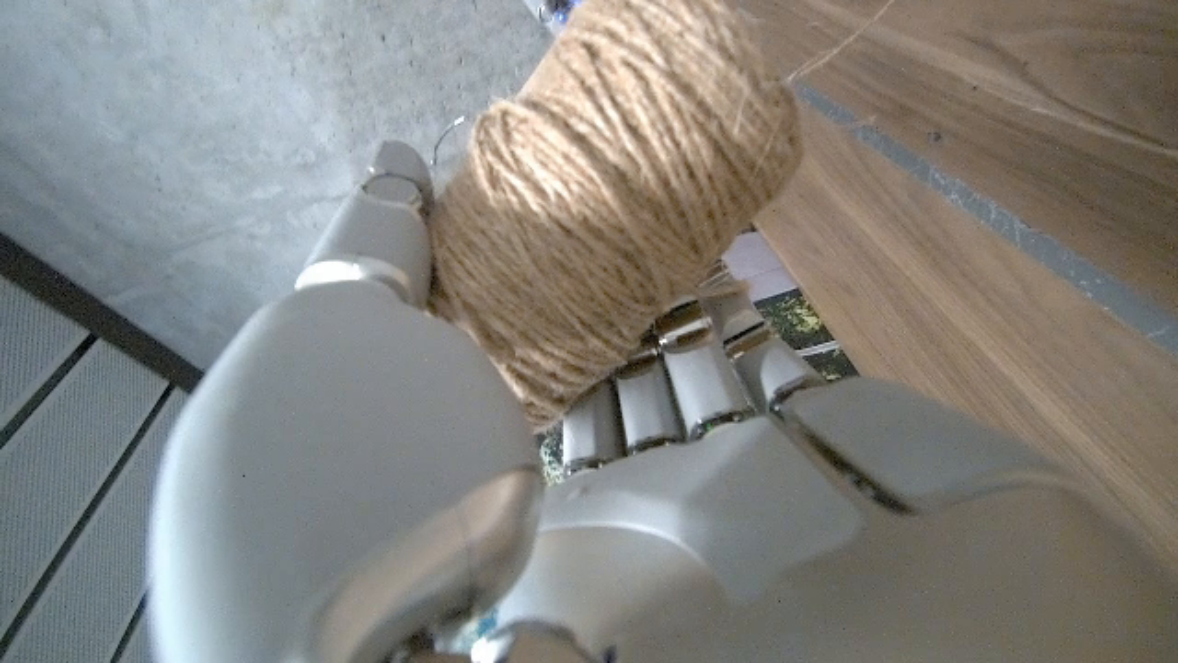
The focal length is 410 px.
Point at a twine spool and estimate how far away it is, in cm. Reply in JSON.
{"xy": [628, 164], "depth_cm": 8.3}
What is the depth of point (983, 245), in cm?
32.9
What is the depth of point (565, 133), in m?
0.084
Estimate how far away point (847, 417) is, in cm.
6.8
